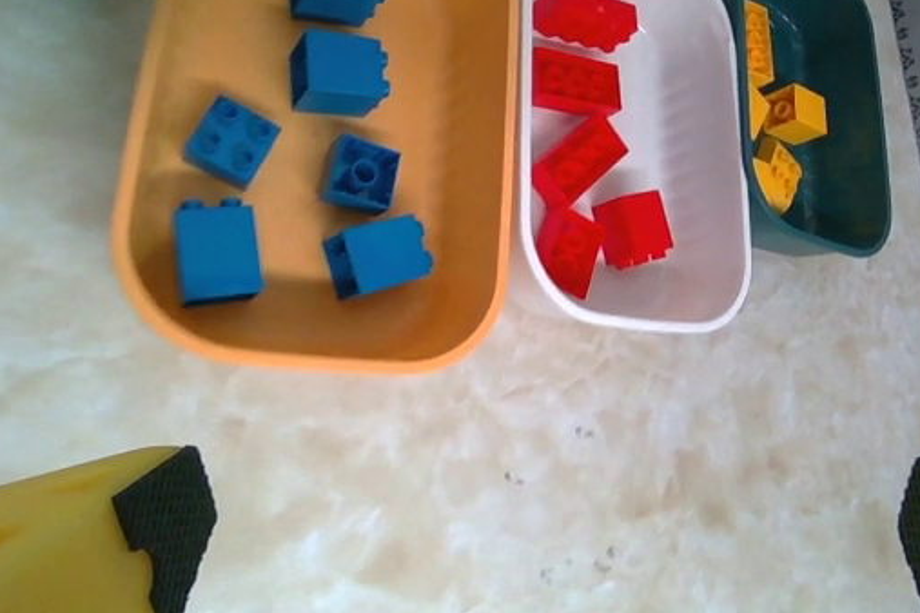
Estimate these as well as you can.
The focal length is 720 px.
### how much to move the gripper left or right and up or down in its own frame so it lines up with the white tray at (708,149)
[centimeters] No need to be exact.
right by 10 centimeters, down by 9 centimeters

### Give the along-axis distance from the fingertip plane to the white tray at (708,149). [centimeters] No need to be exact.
38 centimeters

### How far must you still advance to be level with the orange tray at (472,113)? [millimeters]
308 millimeters

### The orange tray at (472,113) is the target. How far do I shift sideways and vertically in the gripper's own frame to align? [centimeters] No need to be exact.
left by 5 centimeters, down by 4 centimeters

